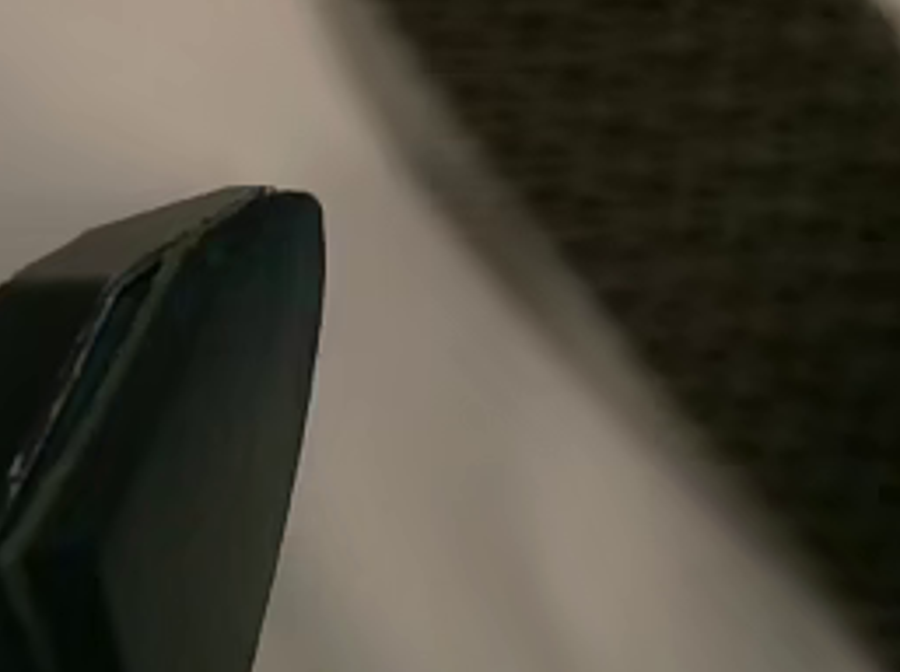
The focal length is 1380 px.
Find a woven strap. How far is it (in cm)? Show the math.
Position in the image: (667, 61)
Endpoints: (582, 278), (892, 32)
Size in pixels = √((892 - 582)² + (278 - 32)²) = 396 px
True size ≈ 3.0 cm
Distance from the camera = focal length · true size / size in pixels = 1380 · 3.0 / 396 = 10.5 cm
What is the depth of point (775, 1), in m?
0.106
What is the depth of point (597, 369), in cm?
10.5
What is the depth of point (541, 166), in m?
0.106
